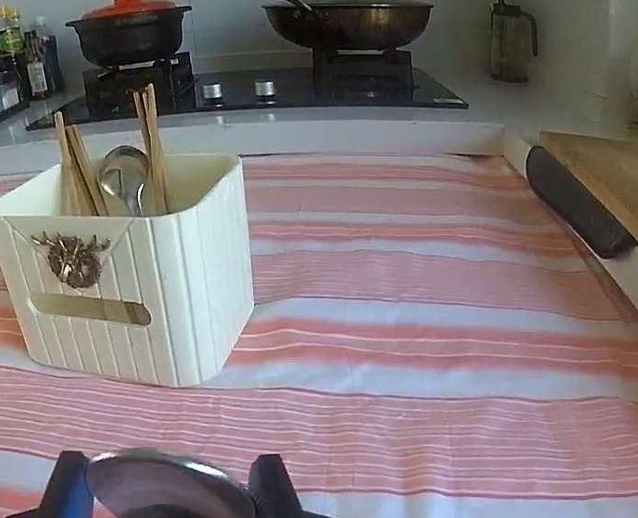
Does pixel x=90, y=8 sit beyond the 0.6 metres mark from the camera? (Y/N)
Y
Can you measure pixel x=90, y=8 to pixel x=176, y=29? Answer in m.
0.38
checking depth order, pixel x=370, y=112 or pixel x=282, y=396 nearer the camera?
pixel x=282, y=396
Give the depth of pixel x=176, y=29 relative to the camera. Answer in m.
1.01
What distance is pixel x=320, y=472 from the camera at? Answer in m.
0.30
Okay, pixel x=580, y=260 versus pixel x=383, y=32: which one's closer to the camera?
pixel x=580, y=260
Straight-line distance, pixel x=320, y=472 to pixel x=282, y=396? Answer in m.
0.07
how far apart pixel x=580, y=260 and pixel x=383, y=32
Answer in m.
0.57
